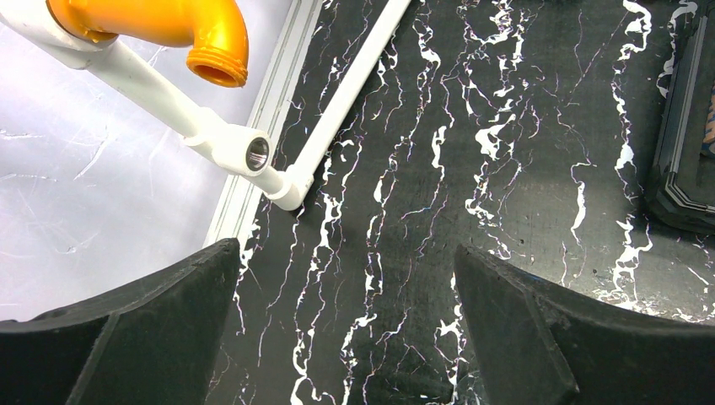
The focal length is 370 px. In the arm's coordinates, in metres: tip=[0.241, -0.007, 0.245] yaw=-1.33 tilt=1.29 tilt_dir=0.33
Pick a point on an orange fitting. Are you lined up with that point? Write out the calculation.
Orange fitting: at (172, 23)
Going straight down, the gripper lands at: (414, 312)
Gap right in the picture ≈ -0.044 m
Gap up in the picture ≈ 0.068 m
Picture right, in the arm's axes = (cos(yaw), sin(yaw)) = (cos(-1.33), sin(-1.33)) = (0.238, -0.971)
Picture up, in the arm's axes = (-sin(yaw), cos(yaw)) = (0.971, 0.238)
Move = gap right × picture right + gap up × picture up = -0.044 × (0.238, -0.971) + 0.068 × (0.971, 0.238) = (0.056, 0.059) m
New position = tip + move = (0.241, -0.007) + (0.056, 0.059) = (0.297, 0.052) m
Length of the move = √(0.056² + 0.059²) = 0.081 m
Lined up (within 0.02 m)? 0.081 ≥ 0.02, so no
